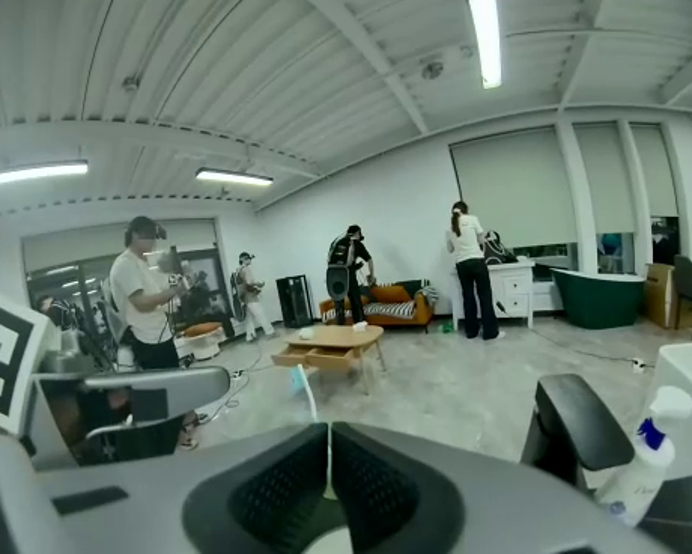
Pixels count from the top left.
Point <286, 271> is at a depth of 481.5 cm.
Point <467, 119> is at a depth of 262.7 cm.
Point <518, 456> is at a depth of 79.0 cm.
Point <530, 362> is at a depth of 162.3 cm.
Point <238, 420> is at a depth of 149.0 cm.
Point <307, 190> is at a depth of 428.9 cm.
